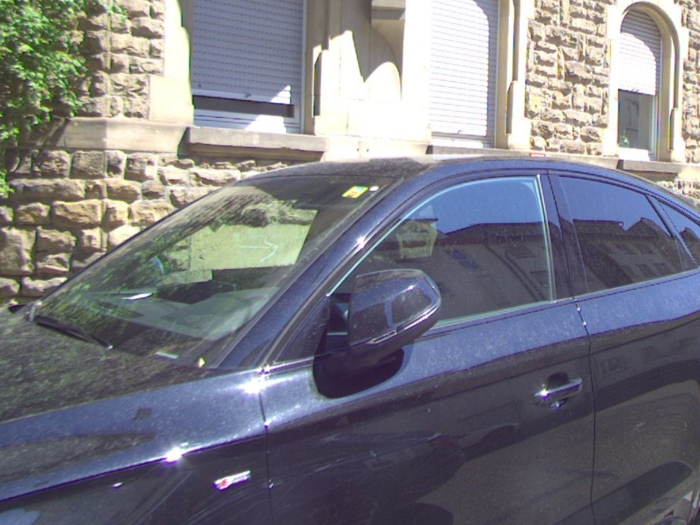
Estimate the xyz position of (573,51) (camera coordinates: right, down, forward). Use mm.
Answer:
(2669, -2423, 8267)

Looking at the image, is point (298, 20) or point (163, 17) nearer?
point (163, 17)

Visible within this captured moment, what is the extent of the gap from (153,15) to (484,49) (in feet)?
12.2

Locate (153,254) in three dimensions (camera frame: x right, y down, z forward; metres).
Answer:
(-0.72, -0.04, 2.86)

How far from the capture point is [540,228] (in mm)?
2366

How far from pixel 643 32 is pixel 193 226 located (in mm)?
8682

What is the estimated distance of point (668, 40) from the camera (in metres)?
9.55

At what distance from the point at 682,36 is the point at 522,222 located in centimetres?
872

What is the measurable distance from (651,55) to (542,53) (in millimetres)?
2552

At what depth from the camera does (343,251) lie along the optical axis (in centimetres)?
360

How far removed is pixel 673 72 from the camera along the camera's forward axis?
9.56 m

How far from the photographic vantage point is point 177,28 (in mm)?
5801

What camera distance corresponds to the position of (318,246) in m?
3.49

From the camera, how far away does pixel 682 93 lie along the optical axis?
961 centimetres

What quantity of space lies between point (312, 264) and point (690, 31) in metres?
8.54

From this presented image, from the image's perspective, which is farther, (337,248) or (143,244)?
(337,248)

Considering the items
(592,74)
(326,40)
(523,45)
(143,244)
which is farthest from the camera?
(592,74)

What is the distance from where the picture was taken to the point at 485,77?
7840 mm

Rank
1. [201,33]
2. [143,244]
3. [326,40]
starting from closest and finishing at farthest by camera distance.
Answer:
[143,244] < [201,33] < [326,40]

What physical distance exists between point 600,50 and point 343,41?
12.3 feet

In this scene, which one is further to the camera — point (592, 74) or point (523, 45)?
point (592, 74)

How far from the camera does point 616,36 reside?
28.5 feet

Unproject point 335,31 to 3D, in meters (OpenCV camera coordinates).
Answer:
(-0.13, -2.03, 6.55)
